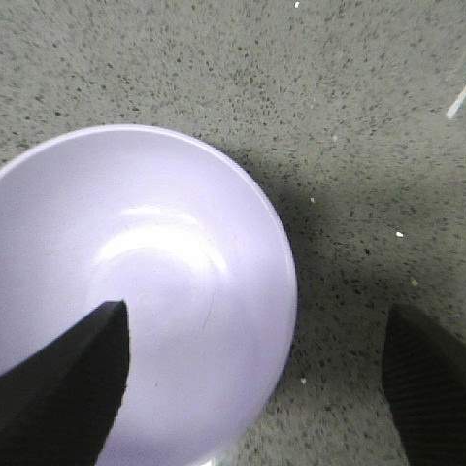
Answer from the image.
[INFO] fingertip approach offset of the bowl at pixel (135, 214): 11 cm
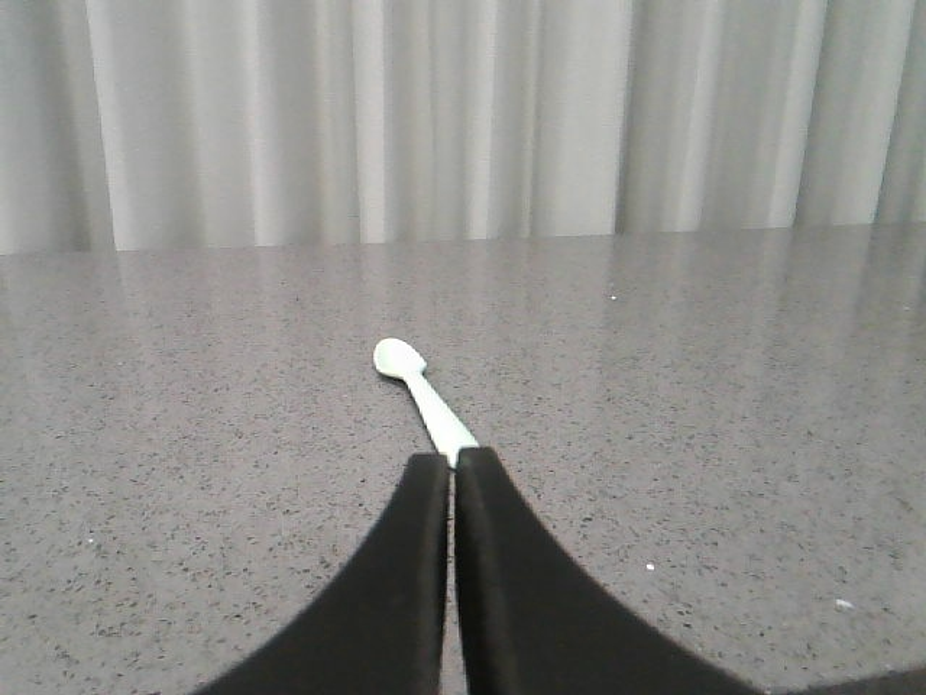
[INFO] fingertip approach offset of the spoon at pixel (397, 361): 32 cm
